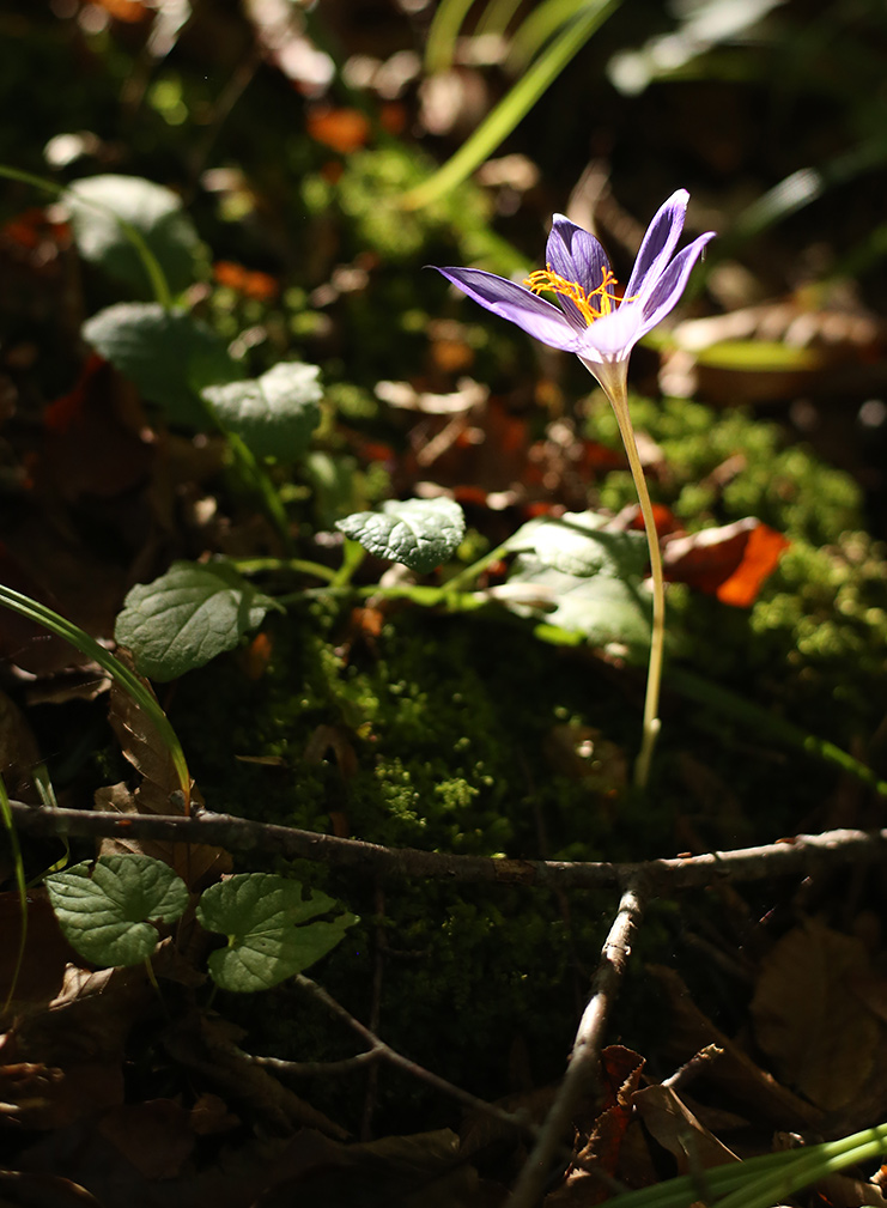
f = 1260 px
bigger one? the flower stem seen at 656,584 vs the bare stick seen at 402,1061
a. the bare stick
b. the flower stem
b
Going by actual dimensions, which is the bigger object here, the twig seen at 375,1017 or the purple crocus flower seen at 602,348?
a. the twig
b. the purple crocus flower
b
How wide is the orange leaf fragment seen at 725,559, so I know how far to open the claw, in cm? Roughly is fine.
2 cm
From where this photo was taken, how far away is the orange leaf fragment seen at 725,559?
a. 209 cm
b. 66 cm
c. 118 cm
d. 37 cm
d
